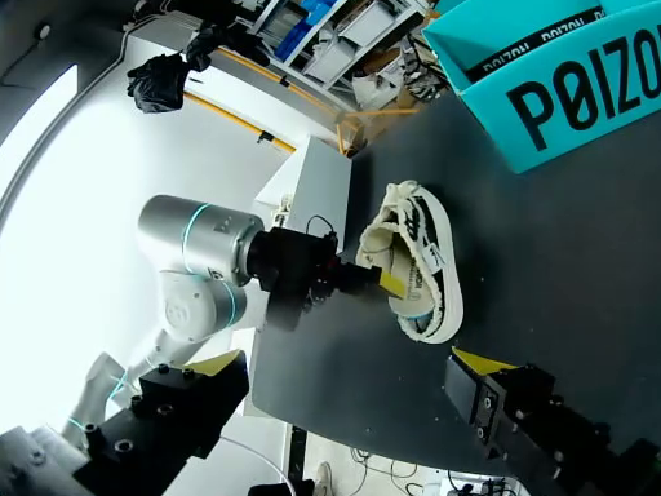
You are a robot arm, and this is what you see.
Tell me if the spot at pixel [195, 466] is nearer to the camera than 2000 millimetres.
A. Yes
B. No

A. Yes

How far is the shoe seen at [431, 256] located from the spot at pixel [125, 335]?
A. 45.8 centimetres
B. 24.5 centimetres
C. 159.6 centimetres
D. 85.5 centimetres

C. 159.6 centimetres

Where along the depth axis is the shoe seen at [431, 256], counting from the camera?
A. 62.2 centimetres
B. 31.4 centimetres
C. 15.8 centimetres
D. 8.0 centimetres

B. 31.4 centimetres

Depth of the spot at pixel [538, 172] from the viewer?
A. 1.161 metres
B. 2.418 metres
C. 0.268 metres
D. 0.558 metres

C. 0.268 metres

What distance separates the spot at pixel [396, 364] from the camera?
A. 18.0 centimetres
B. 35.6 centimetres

B. 35.6 centimetres

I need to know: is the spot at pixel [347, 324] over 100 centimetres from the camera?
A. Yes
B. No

B. No

